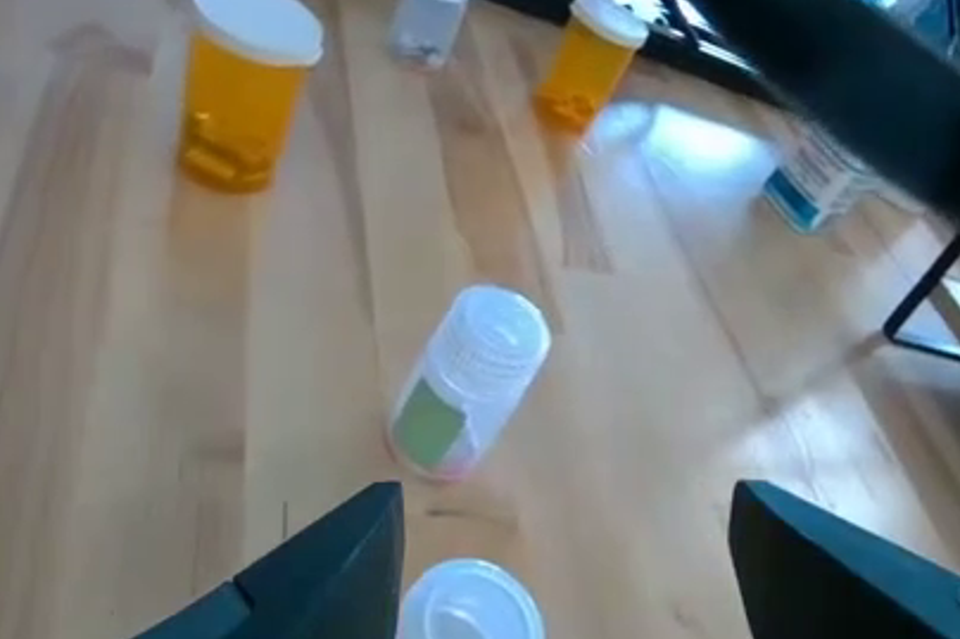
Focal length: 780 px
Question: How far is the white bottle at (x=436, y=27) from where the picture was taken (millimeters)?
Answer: 443 mm from the camera.

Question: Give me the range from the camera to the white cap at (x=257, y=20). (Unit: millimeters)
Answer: The camera is 277 mm from the white cap at (x=257, y=20).

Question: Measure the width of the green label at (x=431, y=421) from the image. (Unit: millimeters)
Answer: It's about 20 mm across.

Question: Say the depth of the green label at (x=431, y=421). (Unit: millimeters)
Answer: 245 mm or so.

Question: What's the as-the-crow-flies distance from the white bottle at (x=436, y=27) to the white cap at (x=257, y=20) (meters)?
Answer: It comes to 0.189 m.

